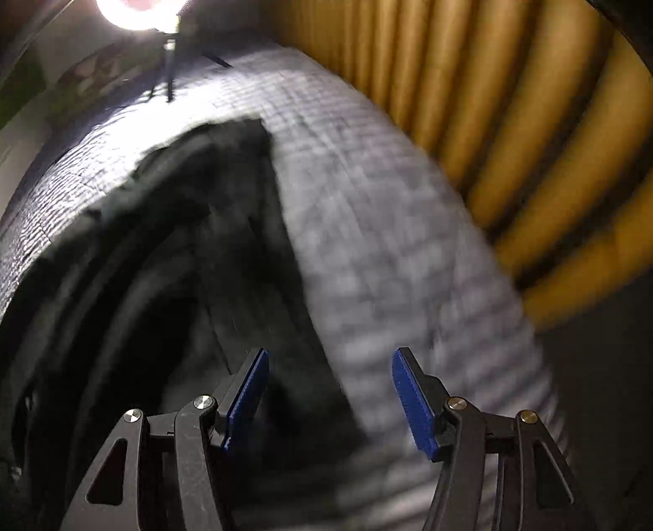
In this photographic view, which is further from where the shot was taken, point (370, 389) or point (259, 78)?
point (259, 78)

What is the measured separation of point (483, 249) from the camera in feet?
0.627

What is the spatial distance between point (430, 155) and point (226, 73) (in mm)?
481

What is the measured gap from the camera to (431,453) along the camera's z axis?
0.057 m

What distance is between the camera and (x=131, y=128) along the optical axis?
1.126ft

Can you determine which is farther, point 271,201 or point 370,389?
point 271,201

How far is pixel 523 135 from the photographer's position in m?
0.122

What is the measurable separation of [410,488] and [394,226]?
0.640 ft

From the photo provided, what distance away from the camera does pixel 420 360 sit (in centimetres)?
15.4

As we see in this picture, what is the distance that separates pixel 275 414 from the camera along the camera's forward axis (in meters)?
0.127

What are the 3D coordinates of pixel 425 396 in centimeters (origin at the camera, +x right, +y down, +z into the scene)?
(3.4, 4.4, 7.5)

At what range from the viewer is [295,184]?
0.228m

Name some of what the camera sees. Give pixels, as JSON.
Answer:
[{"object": "tripod", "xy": [167, 63]}, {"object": "pants", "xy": [161, 264]}]

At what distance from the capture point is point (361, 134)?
26.4 centimetres

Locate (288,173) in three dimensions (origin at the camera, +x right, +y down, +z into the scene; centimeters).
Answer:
(-3.6, -8.8, 23.5)

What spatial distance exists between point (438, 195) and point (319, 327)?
6.27 inches

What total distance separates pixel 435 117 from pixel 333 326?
0.683ft
